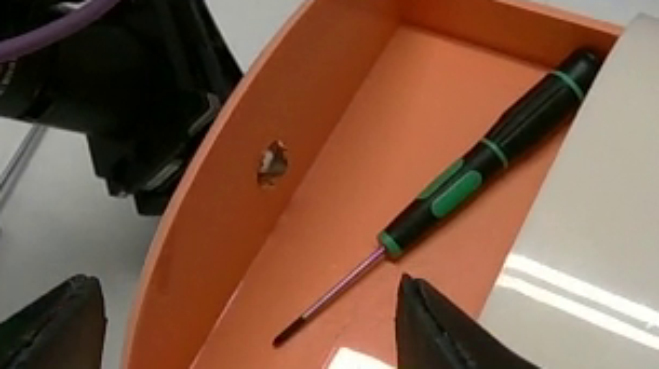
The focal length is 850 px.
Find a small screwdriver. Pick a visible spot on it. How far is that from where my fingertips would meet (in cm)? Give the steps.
Where the fingertips would meet: pixel (248, 299), depth ≈ 14.9 cm
Small screwdriver: pixel (558, 93), depth ≈ 28.6 cm
Forward = object depth − fingertip depth = 28.6 − 14.9 = 13.7 cm
Right of the fingertips ≈ 9.9 cm
Down from the fingertips ≈ -5.4 cm
Straight-line distance = √(forward² + right² + down²) = √(13.7² + 9.9² + (-5.4)²) = 17.7 cm
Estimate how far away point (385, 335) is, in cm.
27.5
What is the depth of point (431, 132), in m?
0.309
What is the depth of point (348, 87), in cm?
31.4
